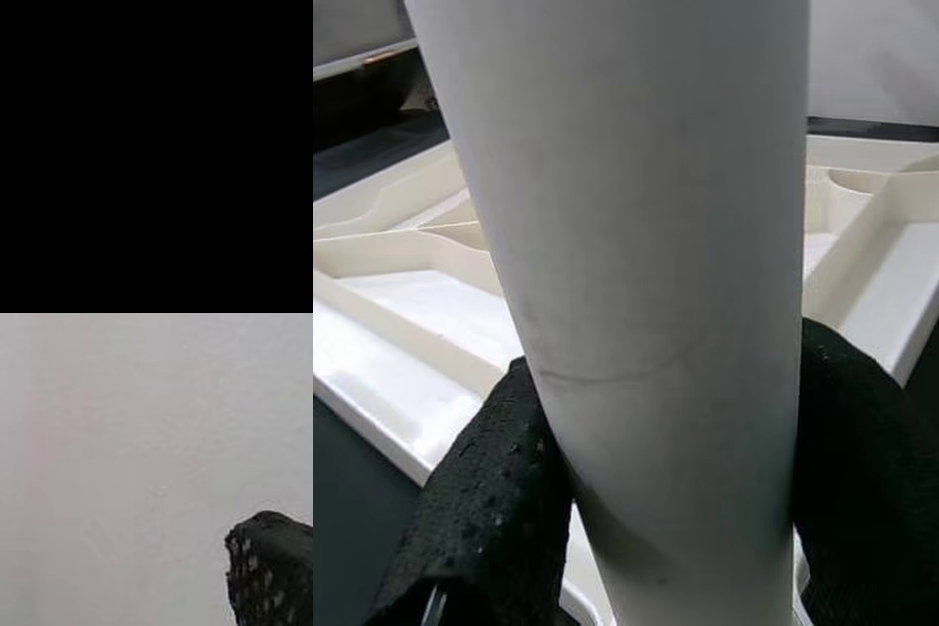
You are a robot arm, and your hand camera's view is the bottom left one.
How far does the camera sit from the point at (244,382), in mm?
Approximately 299 millimeters.

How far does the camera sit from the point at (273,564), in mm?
Approximately 86 millimeters.

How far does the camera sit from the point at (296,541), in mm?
Approximately 87 millimeters.

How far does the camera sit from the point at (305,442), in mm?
Approximately 285 millimeters.

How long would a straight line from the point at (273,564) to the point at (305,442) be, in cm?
Approximately 20.6 centimeters.

